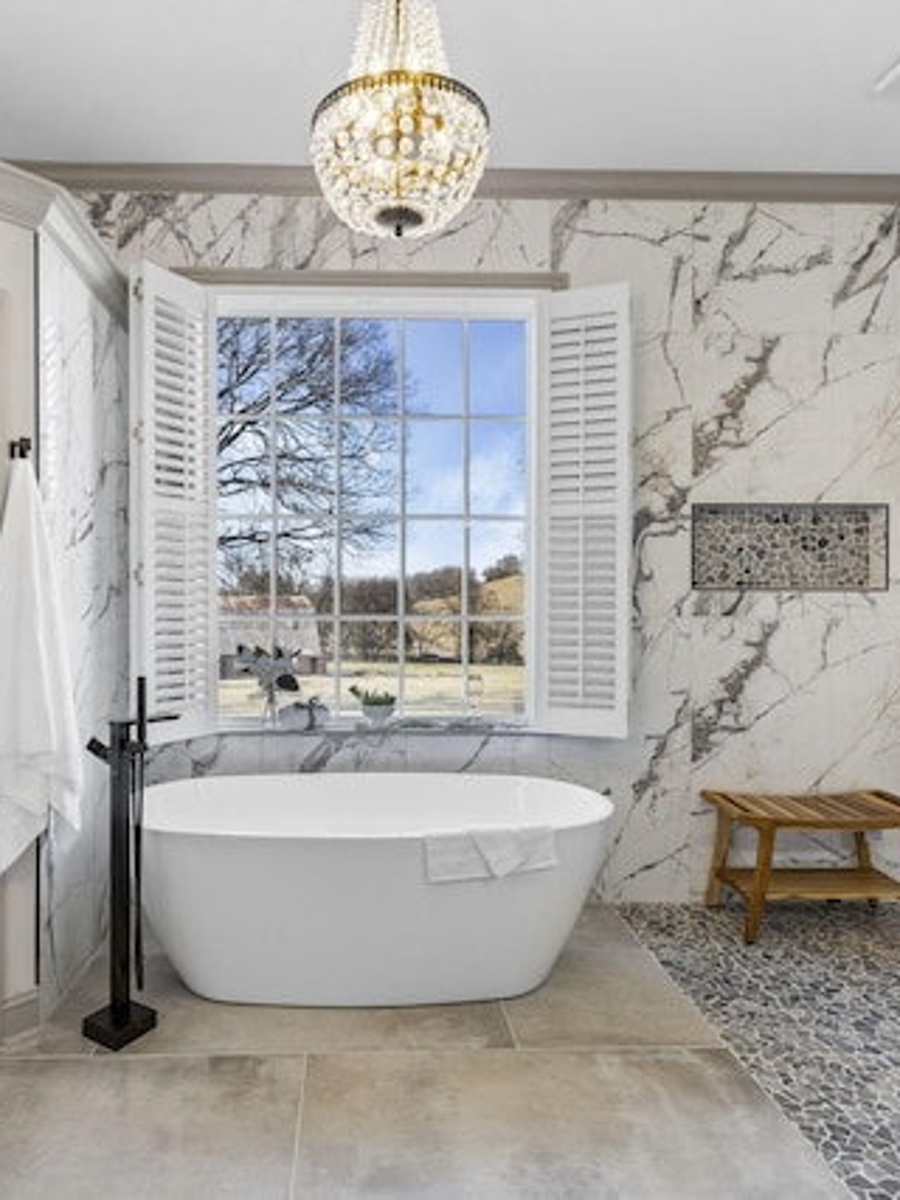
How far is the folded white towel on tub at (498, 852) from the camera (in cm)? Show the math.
Opposite edges: (423, 861), (557, 848)
Actual size: about 38.9 cm
Size in pixels = sqrt((557 - 423)^2 + (861 - 848)^2) = 135 px
Focal length: about 880 px
Distance from the camera = focal length * actual size / size in pixels = 880 * 38.9 / 135 = 253.6 cm
